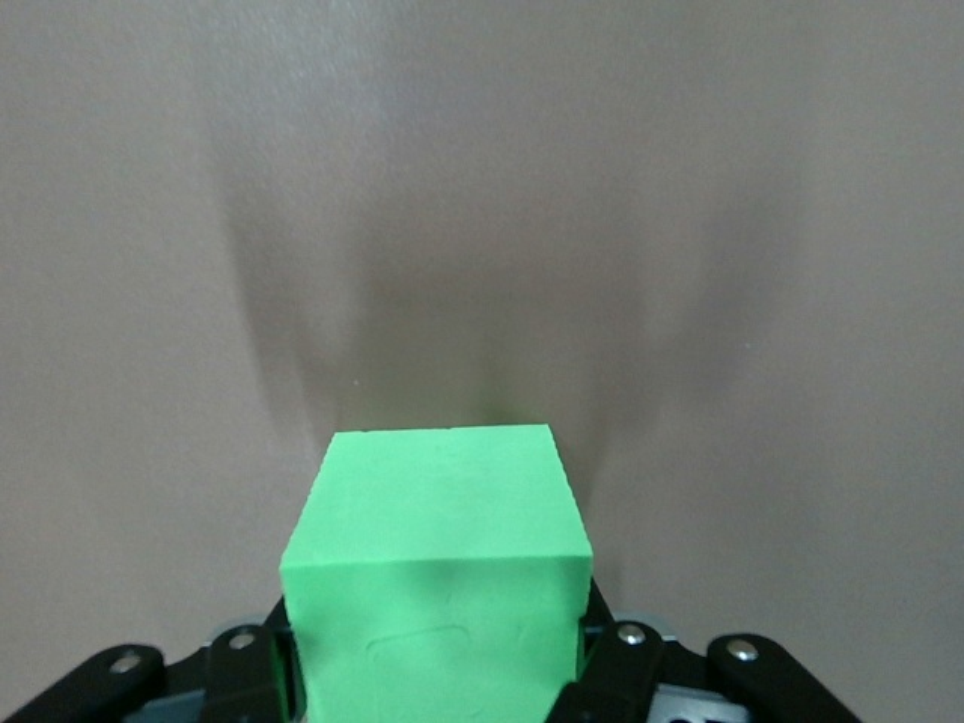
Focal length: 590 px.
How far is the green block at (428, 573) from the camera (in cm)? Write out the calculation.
True span ≈ 5.7 cm
Edge pixels: (280, 573), (589, 573)
Span in pixels = 589 − 280 = 309 px
Depth = focal length × true span / span in pixels = 590 × 5.7 / 309 = 10.9 cm
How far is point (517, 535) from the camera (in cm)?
11.3
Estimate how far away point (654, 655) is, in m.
0.106
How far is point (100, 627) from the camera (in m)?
0.180
